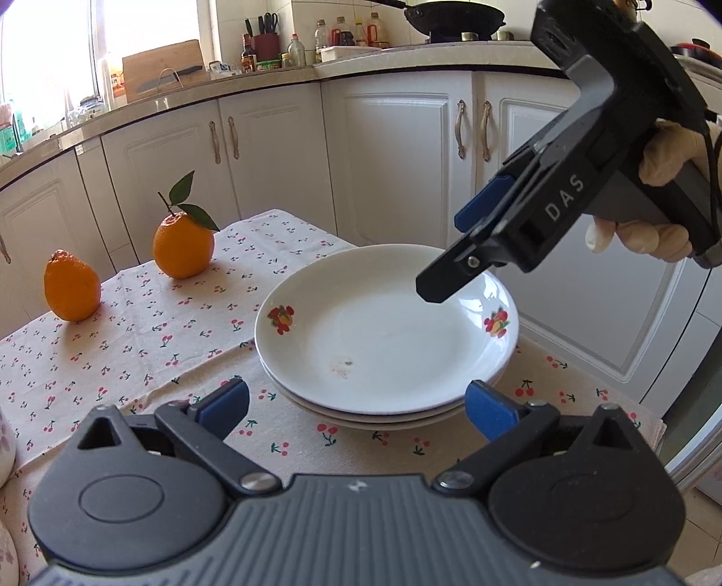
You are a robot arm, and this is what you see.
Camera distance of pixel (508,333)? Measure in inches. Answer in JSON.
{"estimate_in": 8.0}
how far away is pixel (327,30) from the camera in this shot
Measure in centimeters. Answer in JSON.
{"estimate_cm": 107.5}
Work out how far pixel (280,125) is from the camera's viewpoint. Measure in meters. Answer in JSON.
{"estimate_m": 1.010}
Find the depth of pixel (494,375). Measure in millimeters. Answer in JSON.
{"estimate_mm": 176}
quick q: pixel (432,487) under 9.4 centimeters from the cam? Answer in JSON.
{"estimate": true}
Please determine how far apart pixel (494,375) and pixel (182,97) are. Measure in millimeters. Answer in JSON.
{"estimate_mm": 1033}
